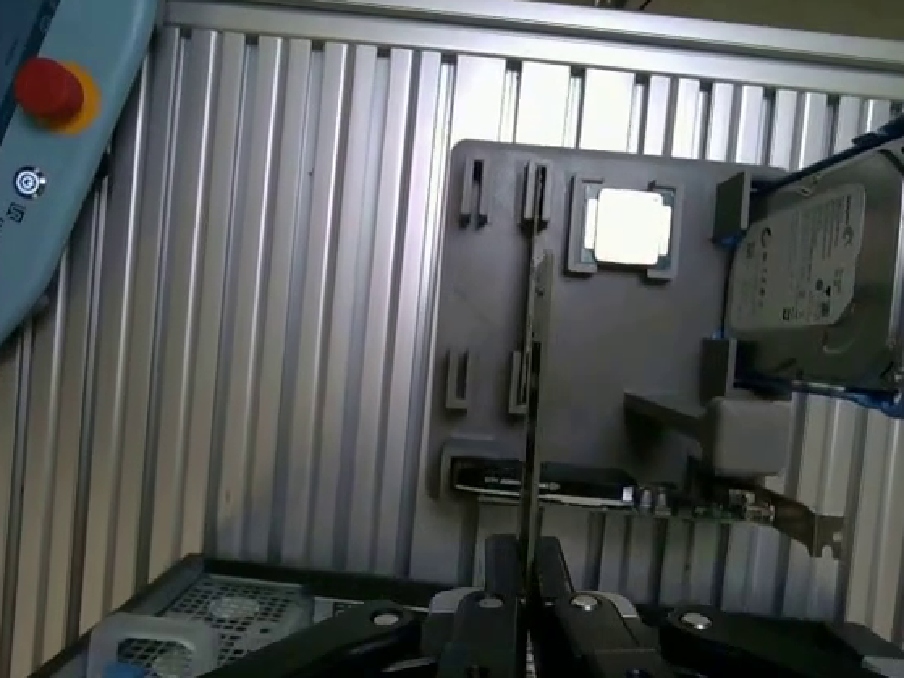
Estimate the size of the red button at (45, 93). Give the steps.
Real size ≈ 3.0 cm
Opposite edges: (28, 111), (69, 70)
Size in pixels = √((69 - 28)² + (111 - 70)²) = 58 px
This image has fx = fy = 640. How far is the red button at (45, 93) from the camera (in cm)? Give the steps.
Distance from the camera = focal length × real size / size in pixels = 640 × 3.0 / 58 = 33.1 cm
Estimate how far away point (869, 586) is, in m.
0.400
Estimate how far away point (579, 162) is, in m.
0.380
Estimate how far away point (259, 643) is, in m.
0.315
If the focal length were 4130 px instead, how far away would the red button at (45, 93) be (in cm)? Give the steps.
Distance from the camera = focal length × real size / size in pixels = 4130 × 3.0 / 58 = 213.6 cm
